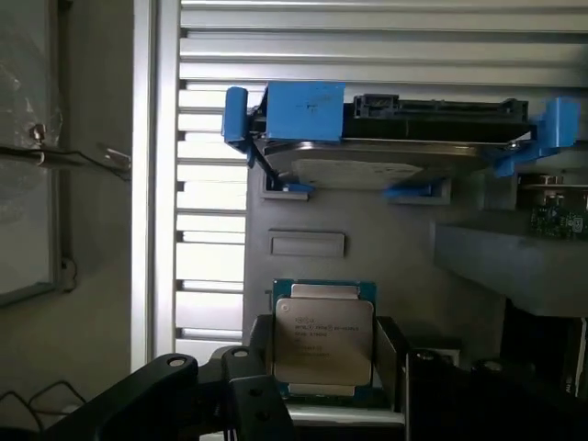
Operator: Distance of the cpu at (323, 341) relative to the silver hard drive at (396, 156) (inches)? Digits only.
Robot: 3
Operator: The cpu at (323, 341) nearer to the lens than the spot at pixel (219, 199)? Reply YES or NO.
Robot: YES
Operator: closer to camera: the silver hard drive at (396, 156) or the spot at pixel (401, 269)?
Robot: silver hard drive at (396, 156)
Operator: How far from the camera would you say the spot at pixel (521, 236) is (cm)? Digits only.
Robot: 15
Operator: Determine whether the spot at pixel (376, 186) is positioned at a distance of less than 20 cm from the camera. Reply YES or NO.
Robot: NO
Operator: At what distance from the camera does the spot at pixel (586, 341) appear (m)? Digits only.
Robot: 0.20
